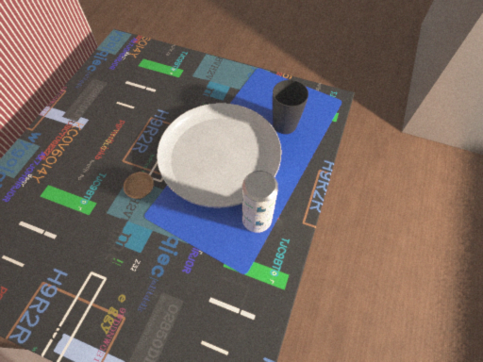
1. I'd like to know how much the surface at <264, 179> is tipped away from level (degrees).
1
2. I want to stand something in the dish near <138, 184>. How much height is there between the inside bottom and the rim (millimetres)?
8
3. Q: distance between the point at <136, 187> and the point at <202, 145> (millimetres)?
154
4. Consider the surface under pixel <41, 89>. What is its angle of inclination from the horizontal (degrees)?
90
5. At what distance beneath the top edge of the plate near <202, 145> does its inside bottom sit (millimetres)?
22
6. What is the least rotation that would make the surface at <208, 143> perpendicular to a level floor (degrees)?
90
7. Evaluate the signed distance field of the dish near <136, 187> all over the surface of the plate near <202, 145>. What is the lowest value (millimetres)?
21
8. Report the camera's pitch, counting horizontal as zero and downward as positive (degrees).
61
